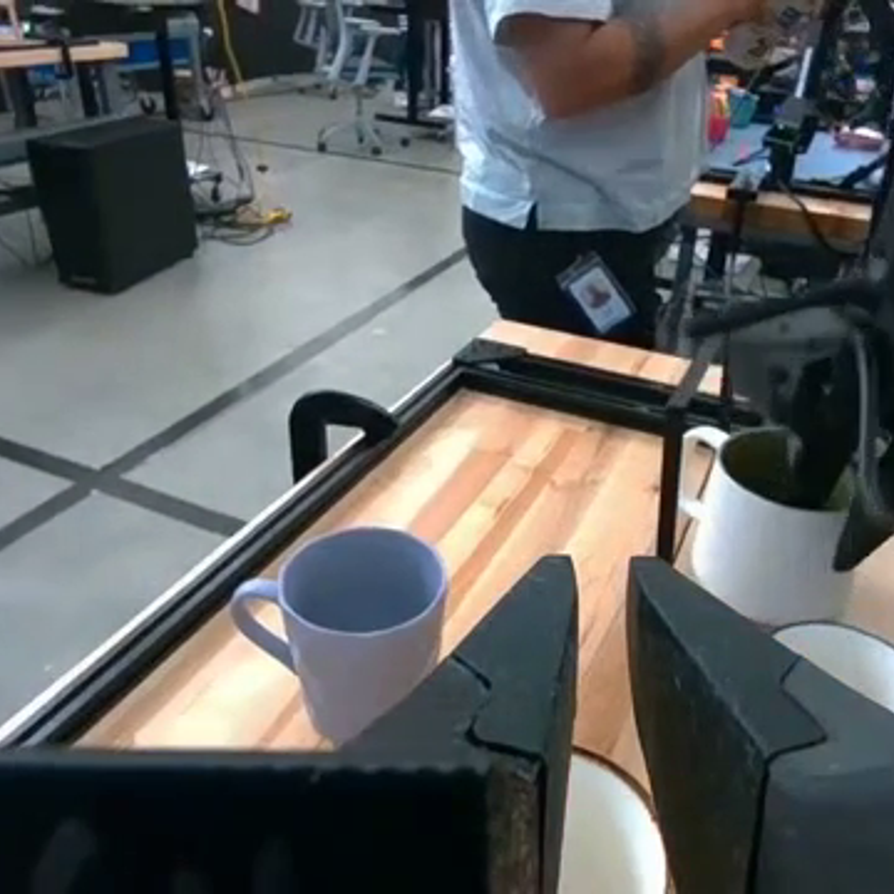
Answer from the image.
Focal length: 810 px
- If this photo were printed on thin paper and held up to a light, would the blue-grey mug at 358,592 look to the right or left of the white mug at 766,542 when seen from the front?
- Left.
- From the camera's angle, does the blue-grey mug at 358,592 head right if it's pushed at the white mug at 766,542?
- Yes.
